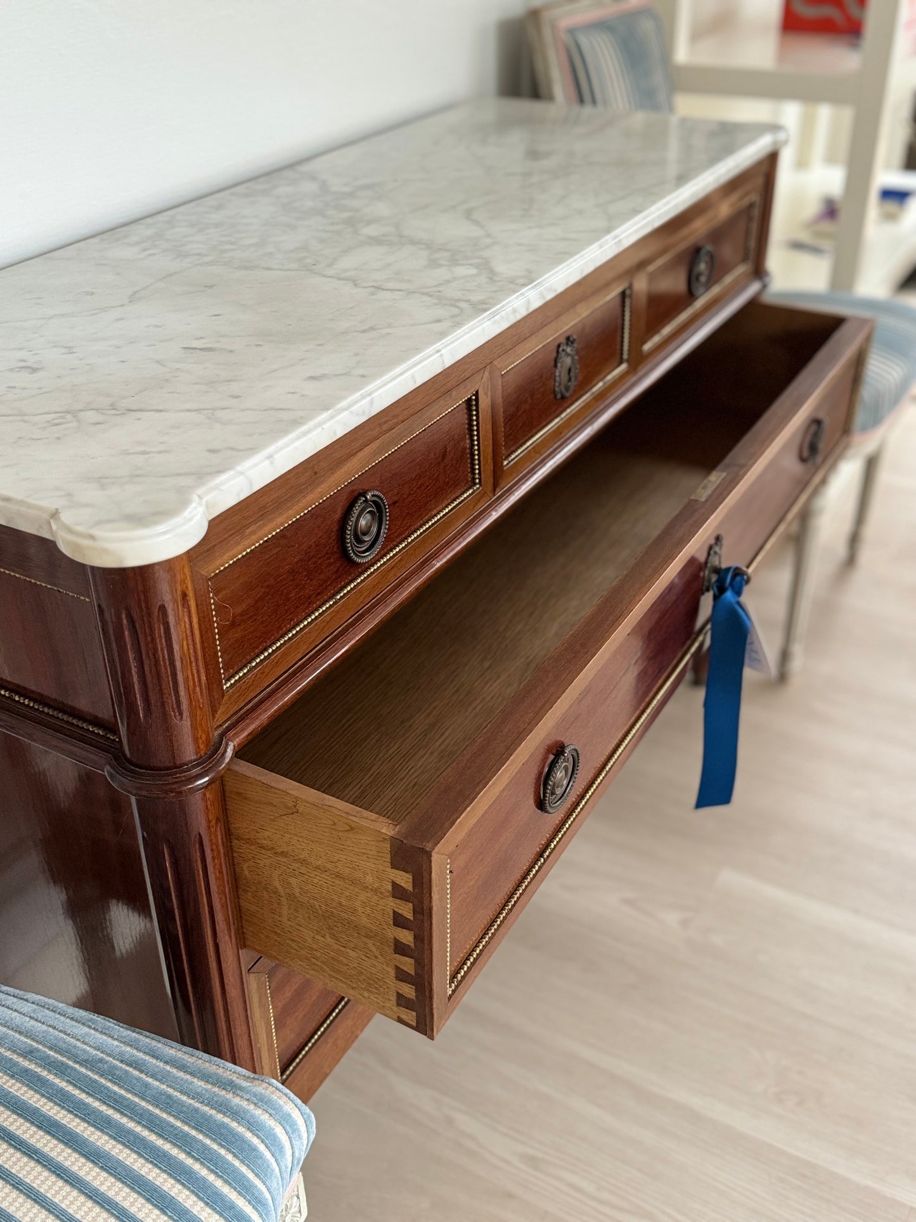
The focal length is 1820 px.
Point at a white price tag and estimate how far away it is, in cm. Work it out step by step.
Pixel: (756, 647)
Edge pixels: (744, 595), (766, 677)
Size in the image = sqrt((766 - 744)**2 + (677 - 595)**2) = 85 px
Real size ~ 7.7 cm
Distance from the camera = focal length * real size / size in the image = 1820 * 7.7 / 85 = 164.9 cm
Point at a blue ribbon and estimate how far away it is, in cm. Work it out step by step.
Pixel: (723, 689)
Edge pixels: (714, 804), (733, 565)
Size in the image = sqrt((733 - 714)**2 + (804 - 565)**2) = 240 px
Real size ~ 20.9 cm
Distance from the camera = focal length * real size / size in the image = 1820 * 20.9 / 240 = 158.5 cm
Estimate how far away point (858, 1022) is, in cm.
174.9
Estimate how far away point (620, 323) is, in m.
1.689
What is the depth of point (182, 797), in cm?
125.9
